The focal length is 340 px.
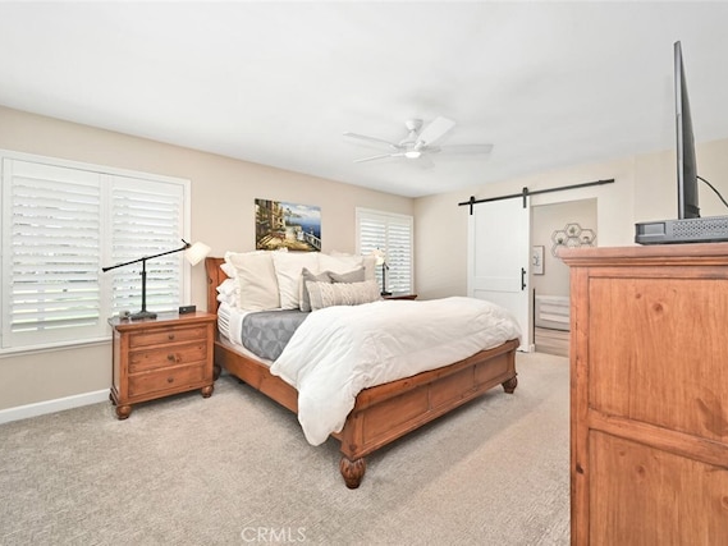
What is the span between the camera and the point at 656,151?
12.0 ft

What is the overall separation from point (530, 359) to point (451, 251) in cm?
206

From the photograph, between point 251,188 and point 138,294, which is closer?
point 138,294

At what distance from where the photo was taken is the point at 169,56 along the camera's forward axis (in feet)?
6.65

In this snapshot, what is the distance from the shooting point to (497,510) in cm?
170

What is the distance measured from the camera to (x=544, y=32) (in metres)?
1.80

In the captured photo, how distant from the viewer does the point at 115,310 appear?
310cm

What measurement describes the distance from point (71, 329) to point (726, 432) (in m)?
3.93

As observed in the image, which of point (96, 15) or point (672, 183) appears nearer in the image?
point (96, 15)

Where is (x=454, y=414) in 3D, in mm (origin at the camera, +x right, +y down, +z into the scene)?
(754, 1180, 2784)

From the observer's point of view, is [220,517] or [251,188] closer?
[220,517]

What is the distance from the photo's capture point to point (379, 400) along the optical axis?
198cm

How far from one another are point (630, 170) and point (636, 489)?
4.19 metres

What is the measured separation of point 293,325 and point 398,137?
202cm

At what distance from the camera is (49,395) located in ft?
9.13

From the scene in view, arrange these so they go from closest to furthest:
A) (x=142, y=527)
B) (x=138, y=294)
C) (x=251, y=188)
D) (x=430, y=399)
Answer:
(x=142, y=527), (x=430, y=399), (x=138, y=294), (x=251, y=188)

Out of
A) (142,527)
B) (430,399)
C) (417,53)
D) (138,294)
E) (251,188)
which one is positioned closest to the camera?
(142,527)

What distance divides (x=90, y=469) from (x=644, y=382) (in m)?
2.77

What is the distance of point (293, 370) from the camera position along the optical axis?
7.30ft

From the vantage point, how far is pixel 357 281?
360 cm

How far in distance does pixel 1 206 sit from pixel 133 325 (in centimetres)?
132

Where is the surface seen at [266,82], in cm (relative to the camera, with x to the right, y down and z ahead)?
(-67, -131, 231)

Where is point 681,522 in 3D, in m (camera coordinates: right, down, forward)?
(0.74, 0.58, 0.78)
